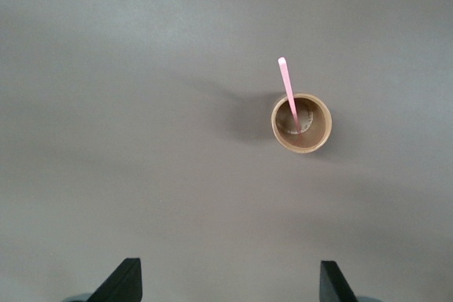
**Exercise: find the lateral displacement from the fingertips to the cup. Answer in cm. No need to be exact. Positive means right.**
+10

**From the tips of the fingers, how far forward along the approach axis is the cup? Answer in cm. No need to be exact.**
30

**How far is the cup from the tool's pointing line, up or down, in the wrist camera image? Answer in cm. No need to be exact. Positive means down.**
-5

